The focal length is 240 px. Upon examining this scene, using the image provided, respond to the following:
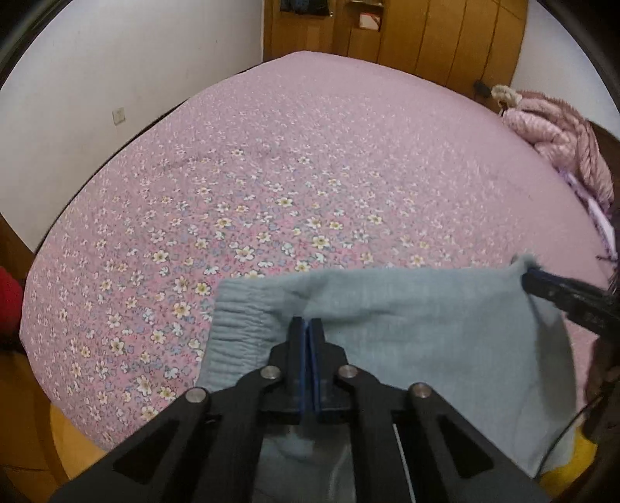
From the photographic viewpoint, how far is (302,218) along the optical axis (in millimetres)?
158

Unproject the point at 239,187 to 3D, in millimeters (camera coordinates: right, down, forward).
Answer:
(-48, -58, 170)

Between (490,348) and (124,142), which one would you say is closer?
(490,348)

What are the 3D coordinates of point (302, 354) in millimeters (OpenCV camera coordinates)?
(-1, 36, 89)

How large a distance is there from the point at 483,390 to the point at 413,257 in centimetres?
10.1

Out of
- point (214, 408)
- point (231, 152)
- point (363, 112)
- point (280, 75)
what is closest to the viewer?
point (214, 408)

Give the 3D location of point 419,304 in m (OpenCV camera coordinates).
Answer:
(0.065, 0.023, 0.121)

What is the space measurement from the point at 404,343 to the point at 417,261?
6.2cm

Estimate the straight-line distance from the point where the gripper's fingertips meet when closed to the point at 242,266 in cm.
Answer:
4.8

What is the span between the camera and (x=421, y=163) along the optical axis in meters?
0.23

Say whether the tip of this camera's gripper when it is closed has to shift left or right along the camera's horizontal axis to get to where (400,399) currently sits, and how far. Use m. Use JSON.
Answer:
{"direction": "right", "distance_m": 0.032}

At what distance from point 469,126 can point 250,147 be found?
0.54m

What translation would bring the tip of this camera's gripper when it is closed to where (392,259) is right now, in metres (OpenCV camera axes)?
(0.058, -0.038, 0.017)

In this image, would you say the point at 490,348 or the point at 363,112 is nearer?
the point at 490,348

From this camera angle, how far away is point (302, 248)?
0.14 metres

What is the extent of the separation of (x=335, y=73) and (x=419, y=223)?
581 mm

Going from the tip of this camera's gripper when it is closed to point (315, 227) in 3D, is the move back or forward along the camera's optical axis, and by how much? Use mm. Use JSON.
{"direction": "forward", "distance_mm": 24}

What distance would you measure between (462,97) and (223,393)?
1.39 m

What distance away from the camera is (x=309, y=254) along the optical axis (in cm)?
14.2

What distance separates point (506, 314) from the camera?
12.1 cm

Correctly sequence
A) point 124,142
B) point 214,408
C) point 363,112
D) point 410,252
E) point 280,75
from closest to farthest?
point 214,408, point 410,252, point 363,112, point 280,75, point 124,142

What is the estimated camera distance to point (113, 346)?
9.5 centimetres

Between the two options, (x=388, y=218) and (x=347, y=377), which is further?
(x=388, y=218)

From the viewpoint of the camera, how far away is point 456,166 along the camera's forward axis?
0.25 m

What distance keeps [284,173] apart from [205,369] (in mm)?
153

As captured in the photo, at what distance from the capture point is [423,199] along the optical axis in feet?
0.63

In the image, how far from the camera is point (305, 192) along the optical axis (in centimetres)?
17.3
